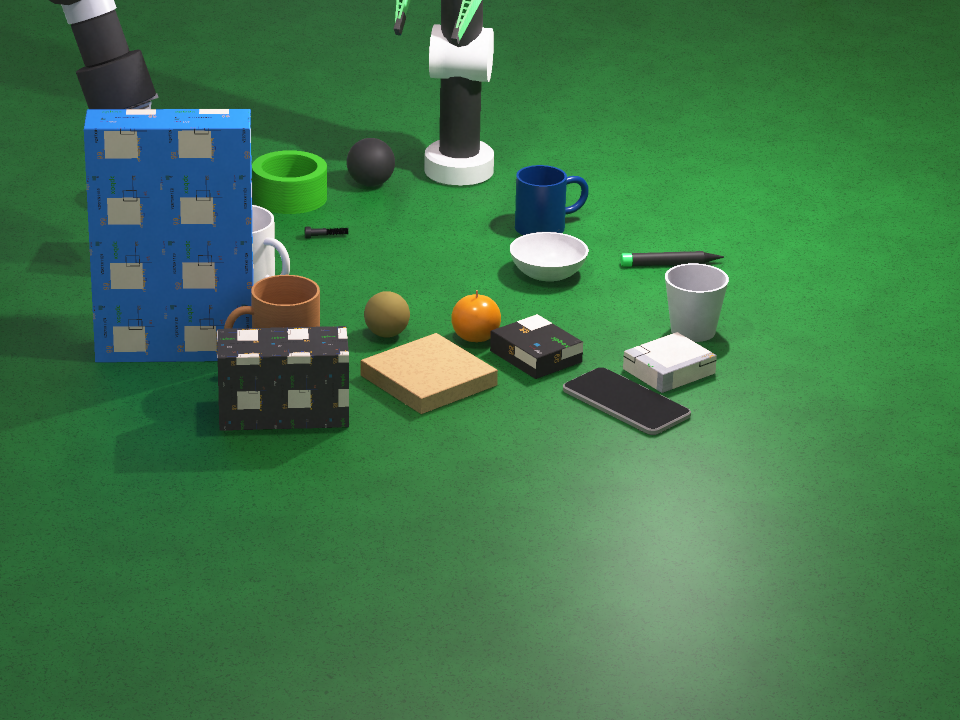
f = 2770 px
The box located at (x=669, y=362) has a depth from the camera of 3.34 m.
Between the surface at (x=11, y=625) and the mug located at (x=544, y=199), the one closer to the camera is the surface at (x=11, y=625).
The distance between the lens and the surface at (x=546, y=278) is 3.55 m.
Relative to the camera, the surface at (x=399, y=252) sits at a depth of 3.64 m.
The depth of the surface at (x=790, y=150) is 3.96 m.
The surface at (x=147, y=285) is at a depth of 3.31 m.
